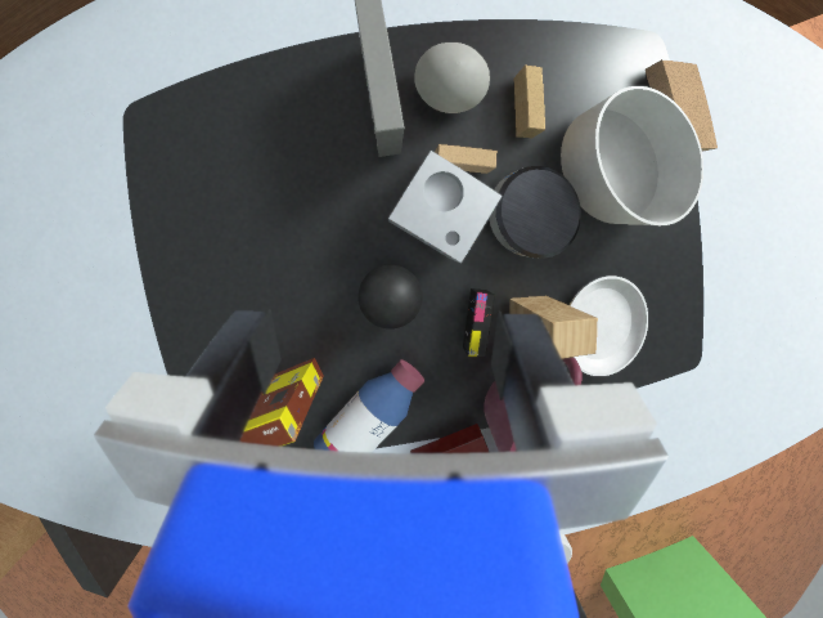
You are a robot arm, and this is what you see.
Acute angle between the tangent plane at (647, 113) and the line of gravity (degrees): 1 degree
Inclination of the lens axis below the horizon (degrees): 79 degrees
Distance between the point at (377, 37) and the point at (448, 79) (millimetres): 68 mm
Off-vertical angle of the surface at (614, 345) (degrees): 88 degrees
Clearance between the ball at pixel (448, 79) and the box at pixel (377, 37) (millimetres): 21 mm
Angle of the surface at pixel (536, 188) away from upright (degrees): 90 degrees
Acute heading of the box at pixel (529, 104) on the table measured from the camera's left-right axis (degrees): 90 degrees
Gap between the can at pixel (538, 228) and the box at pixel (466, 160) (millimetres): 14 mm
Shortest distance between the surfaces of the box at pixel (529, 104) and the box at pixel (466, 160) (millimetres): 38 mm
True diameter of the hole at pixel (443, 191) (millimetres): 32 mm
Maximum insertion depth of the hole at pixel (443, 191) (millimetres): 13 mm
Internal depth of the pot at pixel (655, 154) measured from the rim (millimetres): 72 mm
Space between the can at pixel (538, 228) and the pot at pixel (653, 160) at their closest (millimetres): 9 mm
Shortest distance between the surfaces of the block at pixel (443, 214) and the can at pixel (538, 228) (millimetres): 4 mm
